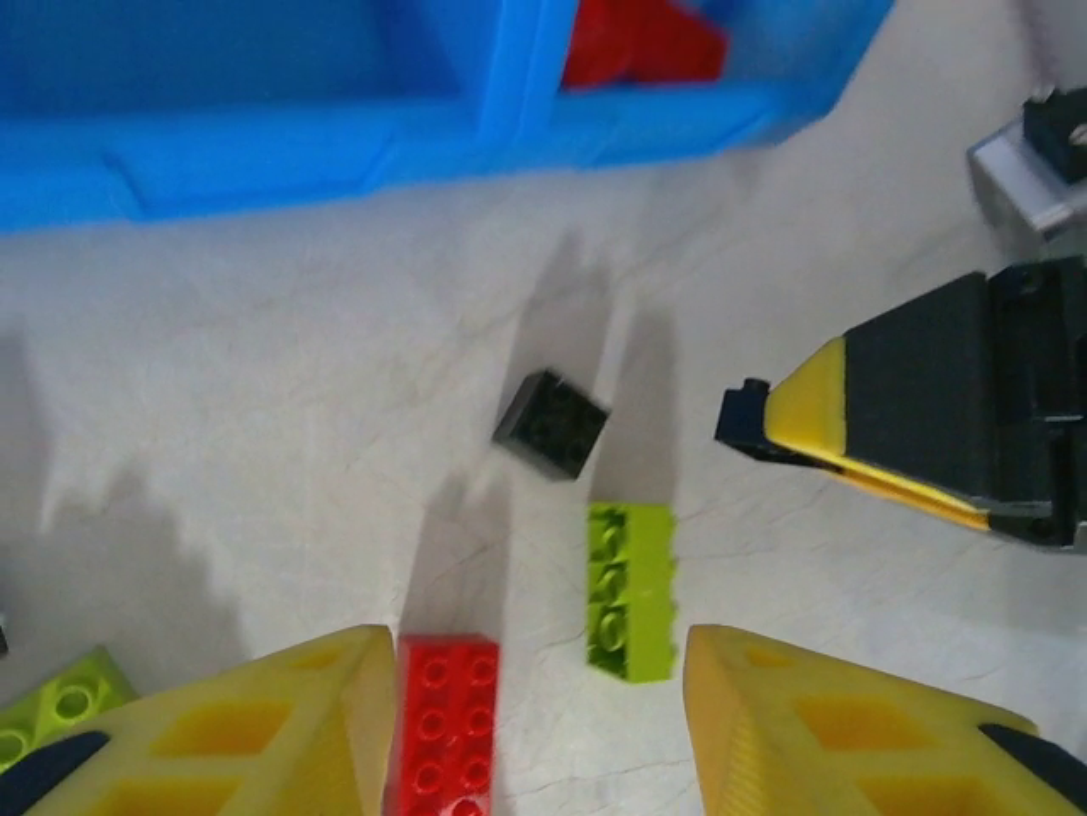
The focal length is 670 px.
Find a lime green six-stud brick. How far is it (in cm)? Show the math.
Position in the image: (630, 590)
Edge pixels: (630, 504), (630, 682)
Span in pixels = 682 - 504 = 178 px
True span ≈ 6.2 cm
Depth = focal length · true span / span in pixels = 670 · 6.2 / 178 = 23.3 cm
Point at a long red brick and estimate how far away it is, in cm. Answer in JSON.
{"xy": [445, 723], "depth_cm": 21.4}
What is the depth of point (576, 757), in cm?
25.5
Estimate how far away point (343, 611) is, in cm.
22.6
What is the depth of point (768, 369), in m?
0.32
